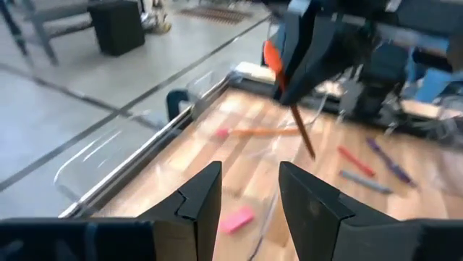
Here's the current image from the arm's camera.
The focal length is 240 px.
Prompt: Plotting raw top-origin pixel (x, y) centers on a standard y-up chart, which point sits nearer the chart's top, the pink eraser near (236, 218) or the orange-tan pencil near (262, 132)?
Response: the pink eraser

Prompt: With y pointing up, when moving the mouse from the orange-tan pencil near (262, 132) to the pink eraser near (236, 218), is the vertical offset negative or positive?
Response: negative

